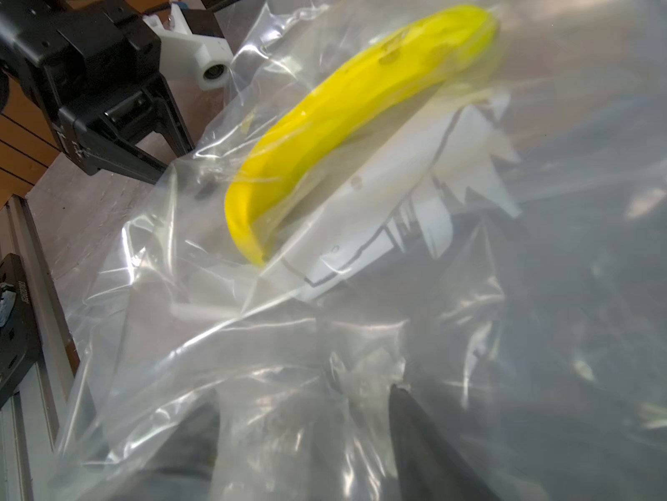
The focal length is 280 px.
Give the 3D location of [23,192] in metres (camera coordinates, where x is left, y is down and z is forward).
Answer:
(0.555, -0.096, 0.443)

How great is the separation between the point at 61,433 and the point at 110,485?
0.066 m

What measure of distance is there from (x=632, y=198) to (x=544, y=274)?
0.122 ft

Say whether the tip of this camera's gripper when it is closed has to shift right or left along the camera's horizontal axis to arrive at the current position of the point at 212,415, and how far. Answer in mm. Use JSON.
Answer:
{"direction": "left", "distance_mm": 29}

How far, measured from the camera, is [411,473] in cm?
8.2

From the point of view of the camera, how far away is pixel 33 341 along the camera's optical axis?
8.65 inches

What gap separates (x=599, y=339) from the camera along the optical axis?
3.93 inches

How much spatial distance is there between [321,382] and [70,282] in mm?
272

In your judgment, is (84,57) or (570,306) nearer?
(570,306)

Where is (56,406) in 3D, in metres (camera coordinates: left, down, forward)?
(0.201, 0.106, 0.184)

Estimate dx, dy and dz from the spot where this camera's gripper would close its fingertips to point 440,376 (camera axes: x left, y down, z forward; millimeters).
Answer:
(-49, -4, 16)

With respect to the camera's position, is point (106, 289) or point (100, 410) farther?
point (106, 289)

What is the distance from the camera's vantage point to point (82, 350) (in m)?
0.196

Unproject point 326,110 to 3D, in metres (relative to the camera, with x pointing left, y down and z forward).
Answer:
(0.004, -0.060, 0.129)

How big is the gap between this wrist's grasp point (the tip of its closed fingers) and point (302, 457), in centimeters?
3.9

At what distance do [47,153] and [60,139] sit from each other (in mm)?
433

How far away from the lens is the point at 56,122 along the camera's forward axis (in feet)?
0.524

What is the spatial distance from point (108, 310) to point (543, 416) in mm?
263

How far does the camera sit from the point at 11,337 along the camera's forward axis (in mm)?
231

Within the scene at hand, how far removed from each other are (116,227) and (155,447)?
19.3 centimetres

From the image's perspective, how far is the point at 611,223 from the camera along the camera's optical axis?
109 millimetres

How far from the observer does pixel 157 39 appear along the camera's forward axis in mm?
161

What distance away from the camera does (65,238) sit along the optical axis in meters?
0.283

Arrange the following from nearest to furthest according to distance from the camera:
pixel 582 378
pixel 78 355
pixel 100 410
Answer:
1. pixel 582 378
2. pixel 100 410
3. pixel 78 355

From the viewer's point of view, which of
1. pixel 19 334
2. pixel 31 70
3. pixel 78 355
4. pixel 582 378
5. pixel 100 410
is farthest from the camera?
pixel 19 334

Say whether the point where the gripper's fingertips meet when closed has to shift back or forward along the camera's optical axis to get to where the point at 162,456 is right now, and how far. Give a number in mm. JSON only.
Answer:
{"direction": "back", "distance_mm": 32}

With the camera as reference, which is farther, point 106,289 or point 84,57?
point 106,289
